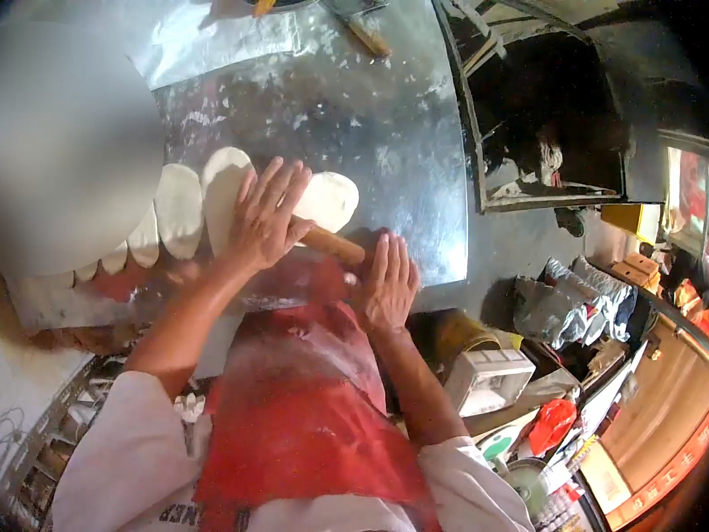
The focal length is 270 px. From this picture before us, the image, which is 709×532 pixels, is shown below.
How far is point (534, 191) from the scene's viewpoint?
27.48 inches

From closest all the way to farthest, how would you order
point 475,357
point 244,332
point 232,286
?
point 232,286 < point 244,332 < point 475,357

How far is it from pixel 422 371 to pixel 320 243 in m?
0.26

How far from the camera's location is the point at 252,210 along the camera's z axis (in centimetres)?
35.4

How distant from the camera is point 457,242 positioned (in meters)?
0.48

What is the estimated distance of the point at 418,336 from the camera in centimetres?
141.9

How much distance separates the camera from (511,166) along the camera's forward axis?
111.6 centimetres

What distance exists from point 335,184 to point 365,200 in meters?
0.06

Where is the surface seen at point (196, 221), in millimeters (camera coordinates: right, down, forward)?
(-252, -73, 379)

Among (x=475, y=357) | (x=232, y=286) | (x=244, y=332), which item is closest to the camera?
(x=232, y=286)

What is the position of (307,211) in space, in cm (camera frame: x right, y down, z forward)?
(-7.2, -8.4, 40.8)

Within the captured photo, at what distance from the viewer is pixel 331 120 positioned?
0.39 m

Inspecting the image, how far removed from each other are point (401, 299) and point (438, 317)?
103.8cm

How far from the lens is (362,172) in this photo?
423mm

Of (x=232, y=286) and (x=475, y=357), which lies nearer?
(x=232, y=286)

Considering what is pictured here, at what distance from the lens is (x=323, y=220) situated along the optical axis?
420 millimetres

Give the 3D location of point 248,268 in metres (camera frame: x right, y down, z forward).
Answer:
(-0.150, 0.004, 0.369)

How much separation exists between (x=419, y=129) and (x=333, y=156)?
0.504 ft

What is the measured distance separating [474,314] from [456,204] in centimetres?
117.1

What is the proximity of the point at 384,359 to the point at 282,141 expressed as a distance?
0.40 meters

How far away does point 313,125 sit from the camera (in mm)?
384
